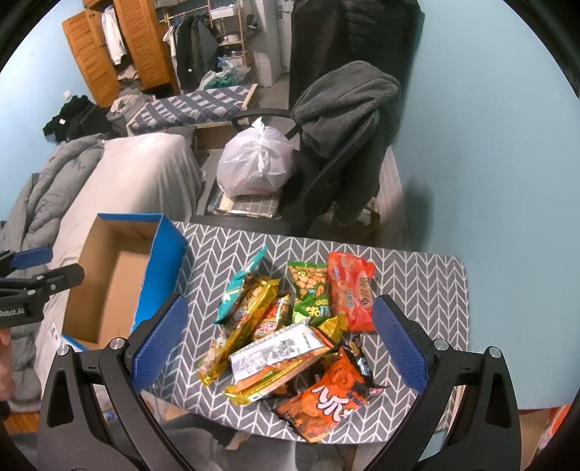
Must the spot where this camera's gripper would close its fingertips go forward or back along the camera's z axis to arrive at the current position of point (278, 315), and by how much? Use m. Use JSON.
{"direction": "forward", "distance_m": 0.211}

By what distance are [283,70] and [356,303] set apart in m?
3.070

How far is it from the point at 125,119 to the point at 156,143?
36.82 inches

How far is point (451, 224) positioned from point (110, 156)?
178.8 centimetres

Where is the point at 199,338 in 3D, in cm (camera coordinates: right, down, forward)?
(-15.4, 19.6, 36.5)

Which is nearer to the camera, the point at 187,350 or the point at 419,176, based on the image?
the point at 187,350

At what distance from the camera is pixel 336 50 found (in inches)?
24.48

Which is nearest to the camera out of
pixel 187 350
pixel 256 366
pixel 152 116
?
pixel 256 366

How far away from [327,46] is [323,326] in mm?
941

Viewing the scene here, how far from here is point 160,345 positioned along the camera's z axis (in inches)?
3.03

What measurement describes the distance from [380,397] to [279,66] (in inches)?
123.32

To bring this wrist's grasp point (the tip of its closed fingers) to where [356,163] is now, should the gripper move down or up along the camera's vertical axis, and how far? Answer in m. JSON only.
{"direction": "up", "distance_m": 0.211}

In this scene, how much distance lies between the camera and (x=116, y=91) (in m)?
1.595

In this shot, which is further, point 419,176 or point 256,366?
point 419,176

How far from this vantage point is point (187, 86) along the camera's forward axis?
67.75 inches

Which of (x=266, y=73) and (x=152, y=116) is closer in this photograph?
(x=152, y=116)

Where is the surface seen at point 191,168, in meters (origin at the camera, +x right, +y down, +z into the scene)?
(-0.573, -0.423, 1.299)

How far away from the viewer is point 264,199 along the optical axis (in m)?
0.739

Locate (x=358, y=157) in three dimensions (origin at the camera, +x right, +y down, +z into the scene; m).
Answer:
(0.185, -0.184, 0.489)

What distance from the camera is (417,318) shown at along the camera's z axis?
35.1 centimetres

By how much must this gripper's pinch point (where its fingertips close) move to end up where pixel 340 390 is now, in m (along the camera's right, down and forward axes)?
(0.081, 0.181, 0.118)

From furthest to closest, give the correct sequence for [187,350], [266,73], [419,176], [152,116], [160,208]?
[266,73], [152,116], [160,208], [419,176], [187,350]

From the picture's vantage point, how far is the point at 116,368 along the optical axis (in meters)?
0.050

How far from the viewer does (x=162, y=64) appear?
148.5cm

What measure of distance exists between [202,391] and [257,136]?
2.383 ft

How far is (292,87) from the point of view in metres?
0.958

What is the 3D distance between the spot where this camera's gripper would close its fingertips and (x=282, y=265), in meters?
0.302
